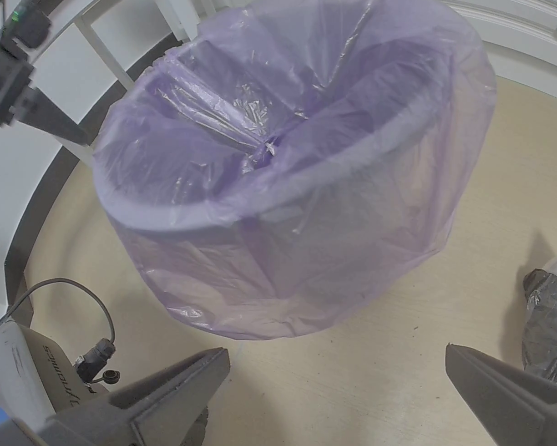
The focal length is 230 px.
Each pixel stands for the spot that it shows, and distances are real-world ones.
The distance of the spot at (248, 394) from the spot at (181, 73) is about 36 centimeters.
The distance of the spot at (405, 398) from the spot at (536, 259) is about 25 centimeters.
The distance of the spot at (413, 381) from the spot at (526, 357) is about 13 centimeters.
